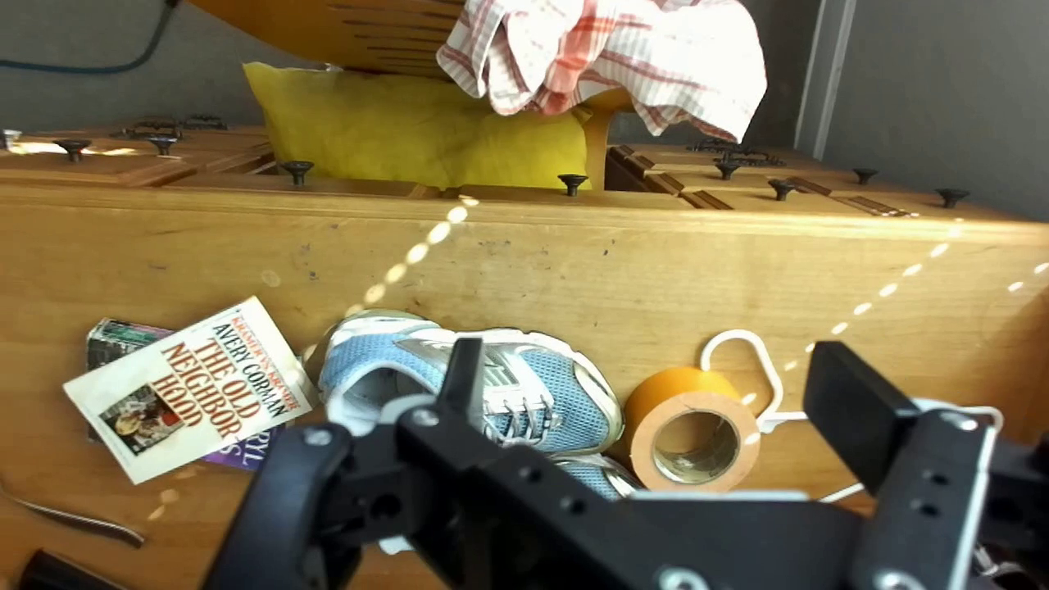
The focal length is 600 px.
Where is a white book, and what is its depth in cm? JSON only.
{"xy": [183, 398], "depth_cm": 50.7}
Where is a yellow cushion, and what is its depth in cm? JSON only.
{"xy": [383, 128], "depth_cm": 71.8}
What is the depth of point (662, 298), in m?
0.546
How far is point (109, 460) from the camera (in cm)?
58.1
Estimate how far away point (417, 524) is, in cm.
11.6
